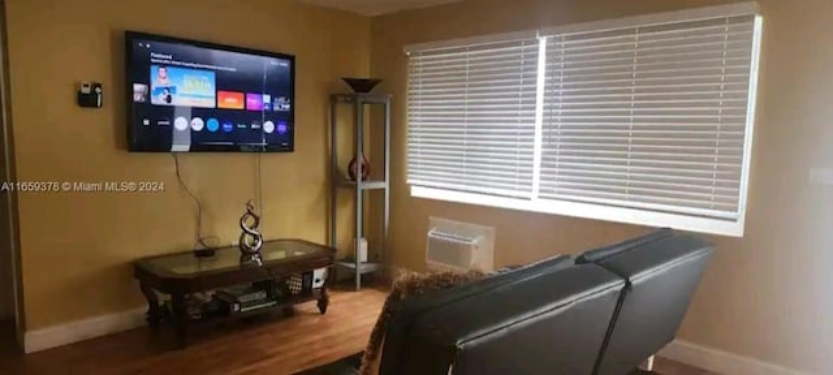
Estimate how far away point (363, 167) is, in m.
4.426
